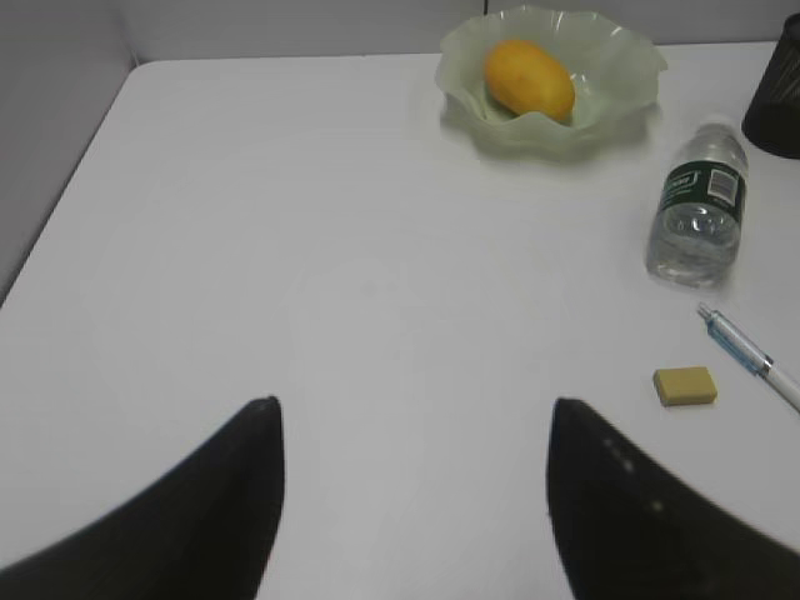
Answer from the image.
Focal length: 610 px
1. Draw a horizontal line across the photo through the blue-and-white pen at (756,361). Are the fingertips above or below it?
below
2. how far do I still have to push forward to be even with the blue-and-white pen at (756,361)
259 millimetres
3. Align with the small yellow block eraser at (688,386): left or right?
right
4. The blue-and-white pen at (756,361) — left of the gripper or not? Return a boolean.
false
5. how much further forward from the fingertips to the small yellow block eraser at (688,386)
239 millimetres
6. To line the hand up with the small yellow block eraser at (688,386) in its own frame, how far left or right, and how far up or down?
right: 176 millimetres, then down: 126 millimetres
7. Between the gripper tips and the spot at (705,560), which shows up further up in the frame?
the gripper tips
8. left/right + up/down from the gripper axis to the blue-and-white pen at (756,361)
right: 227 millimetres, then down: 119 millimetres
